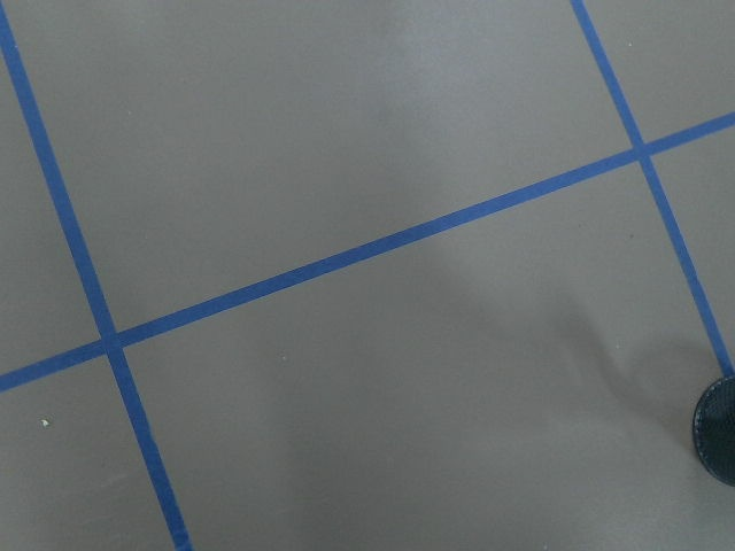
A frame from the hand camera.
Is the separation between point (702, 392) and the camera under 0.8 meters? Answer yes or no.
Yes
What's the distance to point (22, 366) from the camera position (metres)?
0.336 meters
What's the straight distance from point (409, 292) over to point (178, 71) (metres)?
0.219 meters
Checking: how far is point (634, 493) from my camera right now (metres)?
0.380 meters
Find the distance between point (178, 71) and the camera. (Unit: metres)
0.365 meters
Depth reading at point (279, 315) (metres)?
0.360 meters
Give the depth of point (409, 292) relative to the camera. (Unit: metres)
0.372 meters
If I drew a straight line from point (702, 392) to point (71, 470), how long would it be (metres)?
0.440 meters
